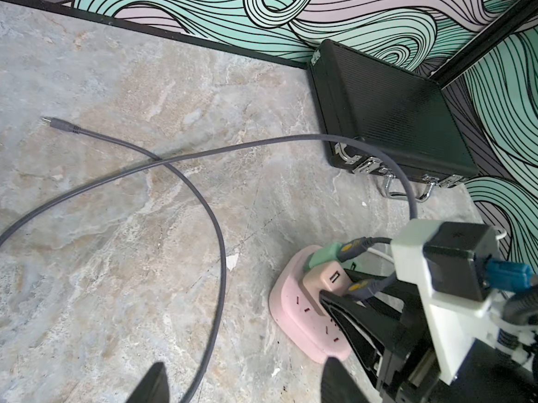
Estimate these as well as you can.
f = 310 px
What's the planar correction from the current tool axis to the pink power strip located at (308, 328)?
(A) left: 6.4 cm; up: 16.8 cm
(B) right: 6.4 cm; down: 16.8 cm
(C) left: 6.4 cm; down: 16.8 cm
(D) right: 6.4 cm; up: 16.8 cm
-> B
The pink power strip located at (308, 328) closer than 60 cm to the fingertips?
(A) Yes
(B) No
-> A
